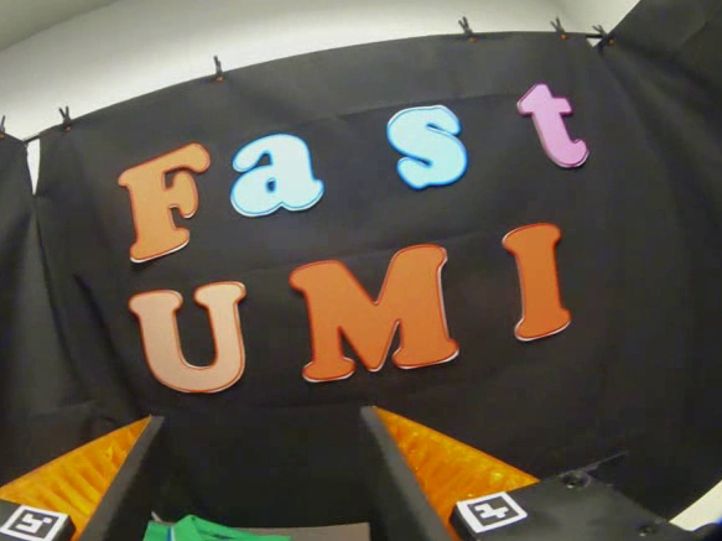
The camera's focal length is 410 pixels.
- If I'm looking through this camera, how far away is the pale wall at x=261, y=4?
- 1904 millimeters
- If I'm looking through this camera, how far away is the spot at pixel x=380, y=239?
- 1043 millimeters
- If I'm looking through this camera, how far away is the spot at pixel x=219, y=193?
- 1066 millimeters
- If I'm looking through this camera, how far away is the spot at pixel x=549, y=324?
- 1017 millimeters
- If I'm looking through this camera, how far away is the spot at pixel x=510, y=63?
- 1127 millimeters
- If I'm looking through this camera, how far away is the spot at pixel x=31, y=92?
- 1736 millimeters
